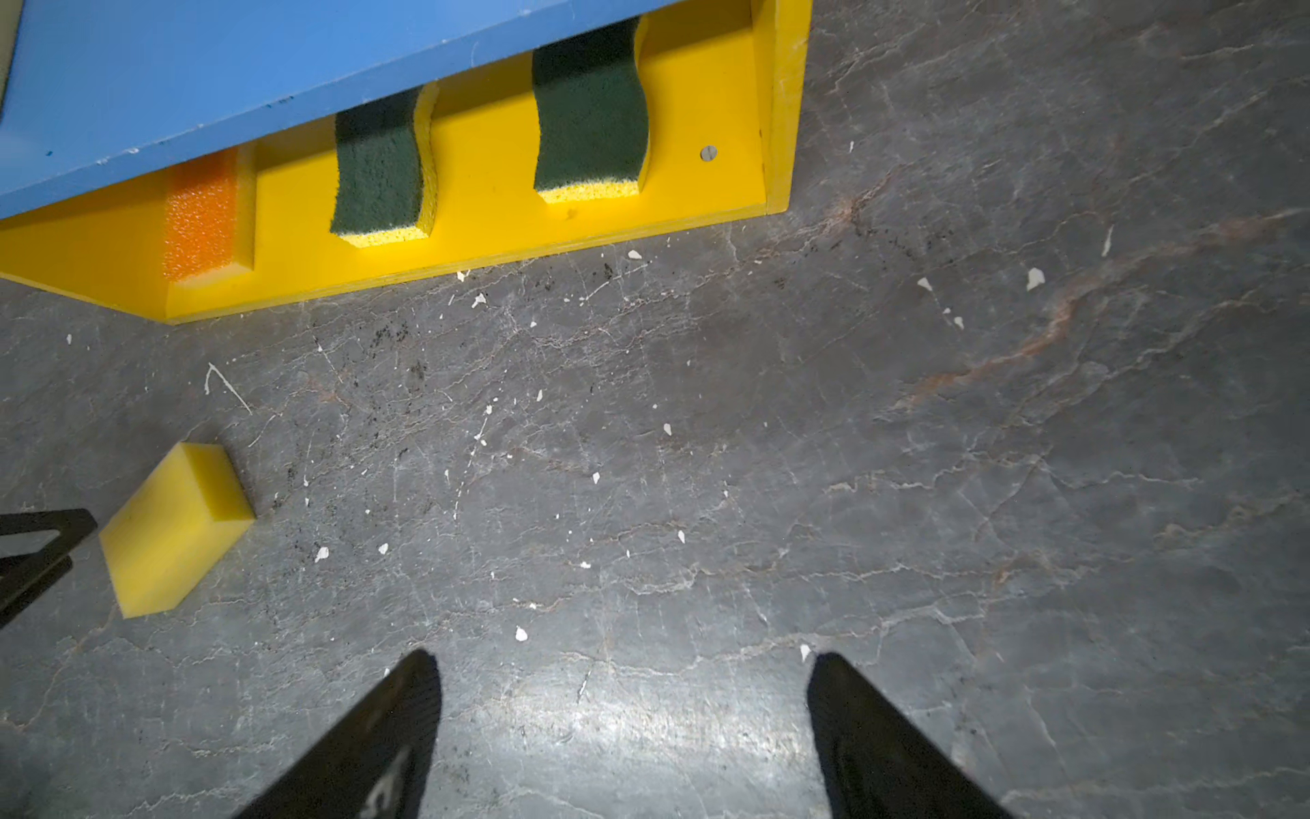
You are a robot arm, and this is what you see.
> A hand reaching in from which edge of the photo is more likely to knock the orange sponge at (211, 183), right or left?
left
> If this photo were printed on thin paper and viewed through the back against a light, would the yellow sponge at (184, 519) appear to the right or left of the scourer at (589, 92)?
right
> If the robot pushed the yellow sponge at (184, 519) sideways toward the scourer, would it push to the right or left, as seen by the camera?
right
